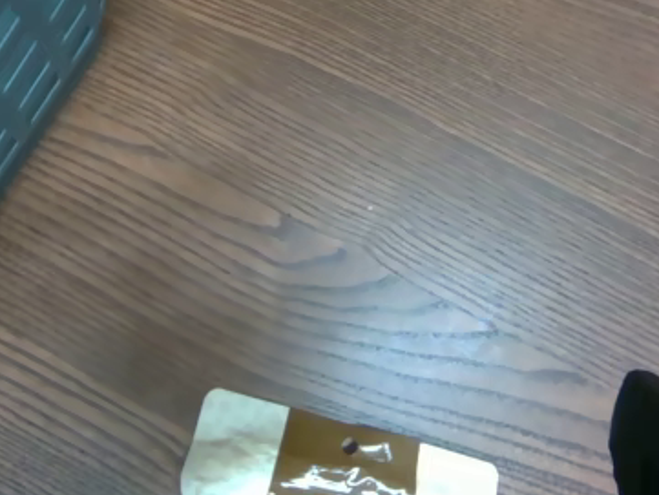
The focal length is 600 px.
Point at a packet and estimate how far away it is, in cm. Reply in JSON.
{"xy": [285, 466], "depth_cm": 29.0}
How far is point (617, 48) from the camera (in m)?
0.362
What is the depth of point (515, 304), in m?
0.326
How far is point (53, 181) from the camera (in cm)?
32.6
